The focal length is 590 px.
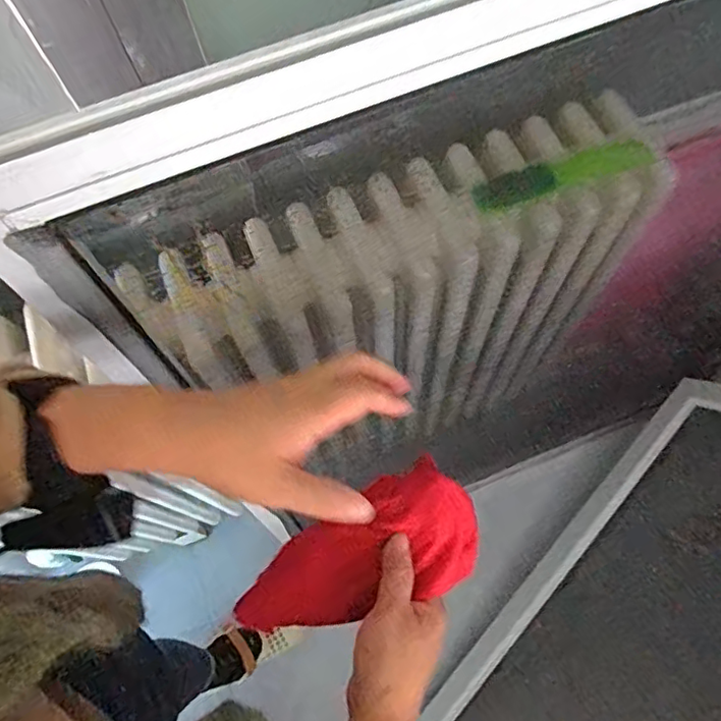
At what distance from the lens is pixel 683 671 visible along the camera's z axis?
1.002 m

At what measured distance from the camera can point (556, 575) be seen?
1.147 meters

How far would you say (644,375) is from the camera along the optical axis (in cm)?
113.5

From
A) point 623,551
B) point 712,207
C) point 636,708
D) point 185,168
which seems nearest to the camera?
point 185,168

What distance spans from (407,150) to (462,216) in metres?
0.087

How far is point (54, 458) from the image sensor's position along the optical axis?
0.326 meters

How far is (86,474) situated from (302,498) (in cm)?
12.5

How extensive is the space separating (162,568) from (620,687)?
0.880 m

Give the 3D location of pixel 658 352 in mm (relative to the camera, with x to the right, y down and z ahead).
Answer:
(553, -14, 1089)

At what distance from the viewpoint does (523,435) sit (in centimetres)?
116.9

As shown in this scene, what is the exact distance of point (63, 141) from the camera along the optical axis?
301mm

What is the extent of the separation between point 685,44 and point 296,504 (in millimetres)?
726

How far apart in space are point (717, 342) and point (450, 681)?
80.8 cm

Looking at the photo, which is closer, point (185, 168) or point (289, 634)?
point (185, 168)

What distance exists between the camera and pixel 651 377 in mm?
1144

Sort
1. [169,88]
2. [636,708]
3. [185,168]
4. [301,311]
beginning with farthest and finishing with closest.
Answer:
1. [636,708]
2. [301,311]
3. [185,168]
4. [169,88]

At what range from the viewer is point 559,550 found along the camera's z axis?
3.862ft

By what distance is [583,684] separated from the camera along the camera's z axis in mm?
1070

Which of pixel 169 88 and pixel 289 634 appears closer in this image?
pixel 169 88

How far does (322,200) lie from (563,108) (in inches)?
10.71

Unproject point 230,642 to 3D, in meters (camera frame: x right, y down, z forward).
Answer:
(-0.249, 0.540, 1.126)

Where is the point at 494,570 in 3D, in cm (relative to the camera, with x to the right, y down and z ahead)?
(27.8, 43.6, 121.7)

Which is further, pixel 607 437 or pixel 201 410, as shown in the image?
pixel 607 437
